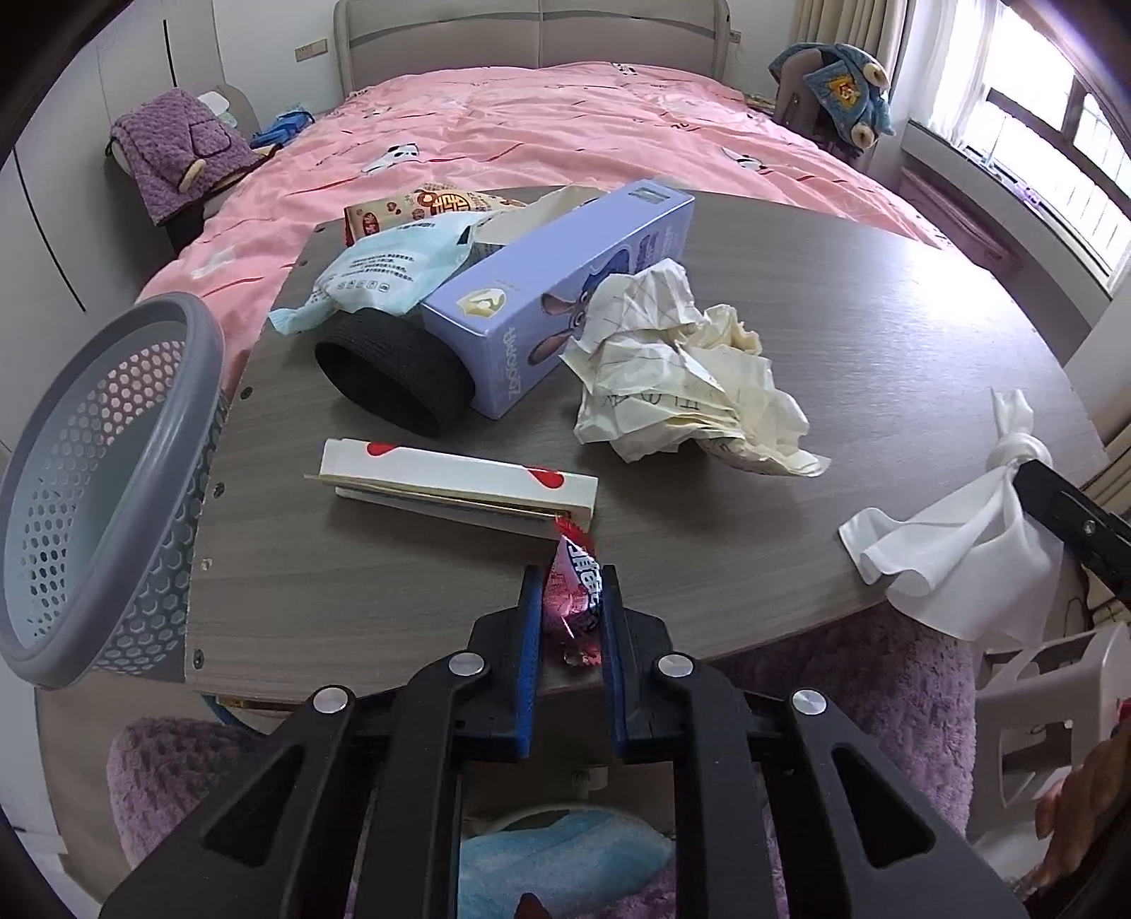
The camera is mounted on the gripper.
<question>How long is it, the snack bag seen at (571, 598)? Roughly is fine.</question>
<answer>41 mm</answer>
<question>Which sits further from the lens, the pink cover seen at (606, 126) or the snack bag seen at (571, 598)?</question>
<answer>the pink cover</answer>
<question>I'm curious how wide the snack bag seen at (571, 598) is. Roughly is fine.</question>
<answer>15 mm</answer>
